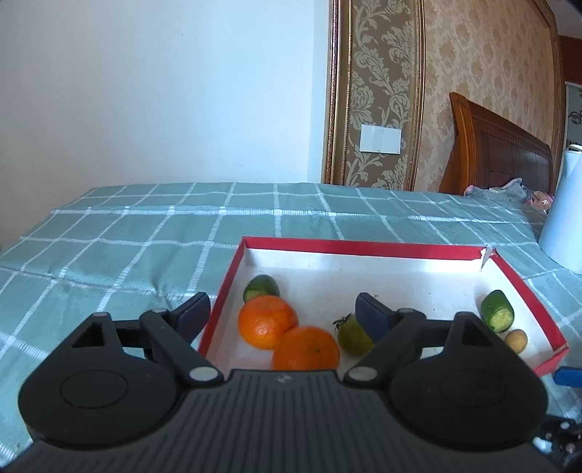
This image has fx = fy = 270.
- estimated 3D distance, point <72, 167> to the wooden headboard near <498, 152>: 177.1 cm
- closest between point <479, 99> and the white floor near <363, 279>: The white floor near <363, 279>
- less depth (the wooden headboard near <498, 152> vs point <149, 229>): Point <149, 229>
